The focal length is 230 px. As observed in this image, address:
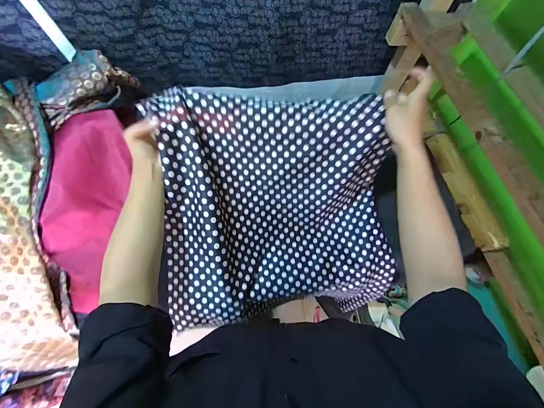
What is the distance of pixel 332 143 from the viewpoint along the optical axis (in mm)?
421

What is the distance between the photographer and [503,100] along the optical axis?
2.044 feet

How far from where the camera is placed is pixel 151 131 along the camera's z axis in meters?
0.376

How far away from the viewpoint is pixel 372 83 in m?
0.848

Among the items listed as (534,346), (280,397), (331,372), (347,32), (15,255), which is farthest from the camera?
(347,32)

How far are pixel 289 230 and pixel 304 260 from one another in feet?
0.239

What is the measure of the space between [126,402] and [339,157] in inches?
16.89

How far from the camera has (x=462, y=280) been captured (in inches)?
12.46

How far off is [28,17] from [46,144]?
0.325m

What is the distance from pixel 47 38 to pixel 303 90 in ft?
2.286

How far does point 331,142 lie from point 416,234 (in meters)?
0.204

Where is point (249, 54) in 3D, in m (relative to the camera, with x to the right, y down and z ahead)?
(-0.065, -0.431, 0.671)

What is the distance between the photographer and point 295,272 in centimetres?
49.1

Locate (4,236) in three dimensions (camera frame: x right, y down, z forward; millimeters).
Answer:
(-465, 56, 404)

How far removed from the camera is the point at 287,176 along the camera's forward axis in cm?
46.7

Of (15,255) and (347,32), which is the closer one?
(15,255)

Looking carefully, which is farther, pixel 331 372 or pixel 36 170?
pixel 36 170

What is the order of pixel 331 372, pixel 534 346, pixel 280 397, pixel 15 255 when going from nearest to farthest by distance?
pixel 280 397, pixel 331 372, pixel 15 255, pixel 534 346

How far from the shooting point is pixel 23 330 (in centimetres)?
43.5

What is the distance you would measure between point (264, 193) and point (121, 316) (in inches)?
12.40

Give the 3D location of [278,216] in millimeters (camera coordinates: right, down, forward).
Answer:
(14, 27, 517)

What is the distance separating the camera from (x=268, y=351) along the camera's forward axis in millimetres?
269

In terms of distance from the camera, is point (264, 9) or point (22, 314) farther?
point (264, 9)
